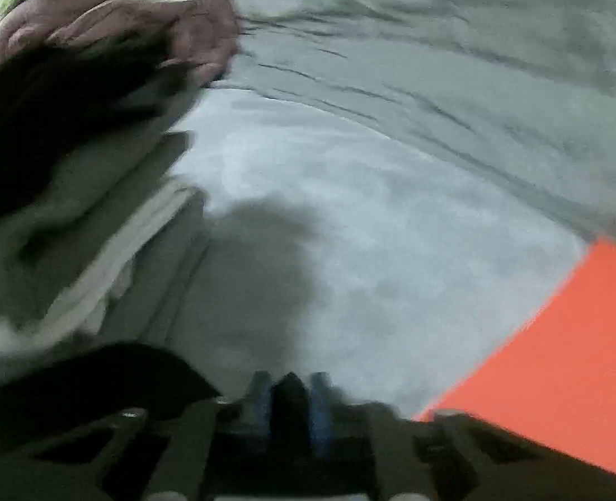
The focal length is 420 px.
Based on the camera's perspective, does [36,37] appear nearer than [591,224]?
No

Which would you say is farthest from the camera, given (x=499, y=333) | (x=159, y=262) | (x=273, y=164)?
(x=273, y=164)

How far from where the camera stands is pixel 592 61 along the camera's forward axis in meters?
0.198

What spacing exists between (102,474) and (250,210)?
0.232m

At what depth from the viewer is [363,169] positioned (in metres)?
0.289

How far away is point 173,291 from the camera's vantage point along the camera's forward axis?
0.691ft

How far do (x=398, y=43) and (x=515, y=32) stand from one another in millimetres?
147

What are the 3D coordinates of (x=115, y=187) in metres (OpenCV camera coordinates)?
(-0.079, -0.027, 0.157)

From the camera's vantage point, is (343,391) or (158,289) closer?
(343,391)

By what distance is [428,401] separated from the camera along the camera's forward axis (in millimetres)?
138

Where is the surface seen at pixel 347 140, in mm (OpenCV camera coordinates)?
(33, -91, 334)

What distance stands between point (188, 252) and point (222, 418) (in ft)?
0.508

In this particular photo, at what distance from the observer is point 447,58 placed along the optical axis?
0.313 metres

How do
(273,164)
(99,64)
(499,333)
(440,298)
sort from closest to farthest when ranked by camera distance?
(99,64) < (499,333) < (440,298) < (273,164)

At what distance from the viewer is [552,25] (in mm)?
215

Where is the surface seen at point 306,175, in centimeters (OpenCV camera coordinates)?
(-0.1, -5.5, 30.3)

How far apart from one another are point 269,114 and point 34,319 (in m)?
0.380

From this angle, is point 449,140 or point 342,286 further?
point 449,140

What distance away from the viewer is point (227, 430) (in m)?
0.087

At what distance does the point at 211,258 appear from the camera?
24.0 centimetres

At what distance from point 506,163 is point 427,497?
0.767 ft

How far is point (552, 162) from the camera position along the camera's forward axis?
21.5 cm

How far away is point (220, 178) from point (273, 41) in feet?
1.249
